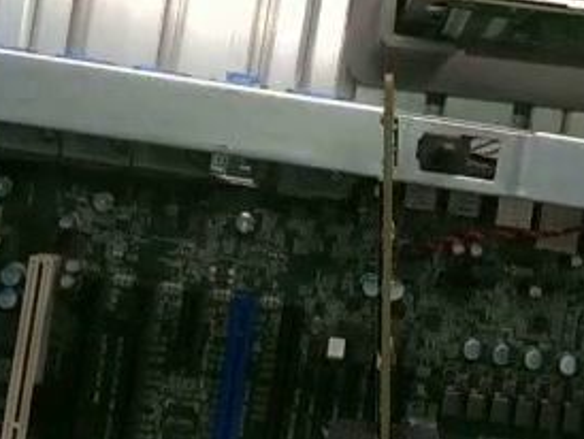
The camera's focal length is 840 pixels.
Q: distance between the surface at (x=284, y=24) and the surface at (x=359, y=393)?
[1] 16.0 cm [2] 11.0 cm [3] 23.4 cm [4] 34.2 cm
1
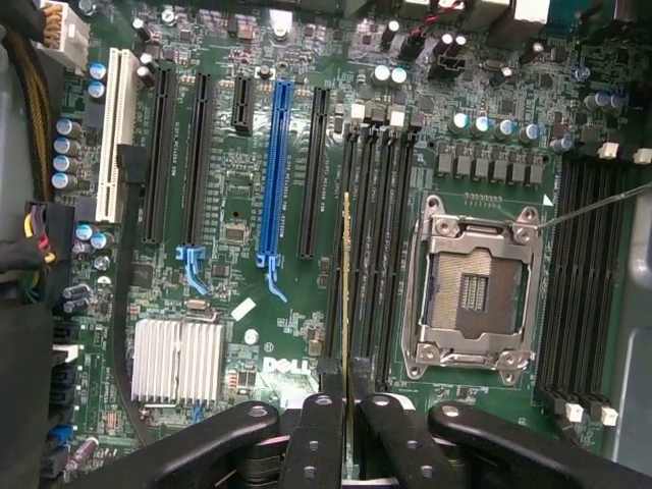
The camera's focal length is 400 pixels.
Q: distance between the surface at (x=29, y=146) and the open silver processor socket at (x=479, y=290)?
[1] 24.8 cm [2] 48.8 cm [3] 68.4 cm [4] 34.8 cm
1
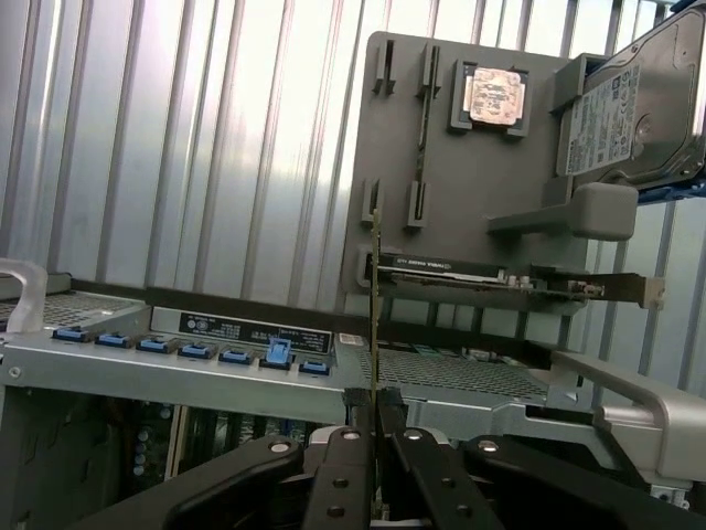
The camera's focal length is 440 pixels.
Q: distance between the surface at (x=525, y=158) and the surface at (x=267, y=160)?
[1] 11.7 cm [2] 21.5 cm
2
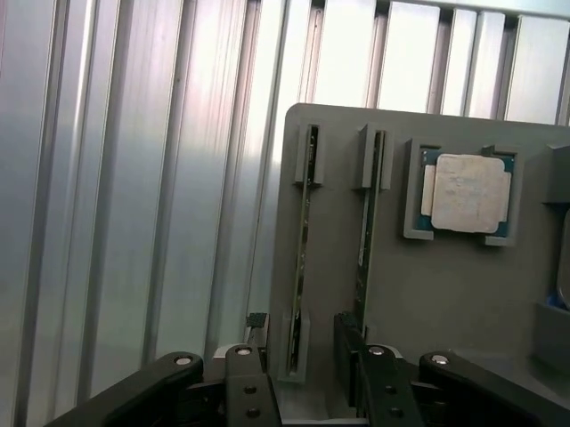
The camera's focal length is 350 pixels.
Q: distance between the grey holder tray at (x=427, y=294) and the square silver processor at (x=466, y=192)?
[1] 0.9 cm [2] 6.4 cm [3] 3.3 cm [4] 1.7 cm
2
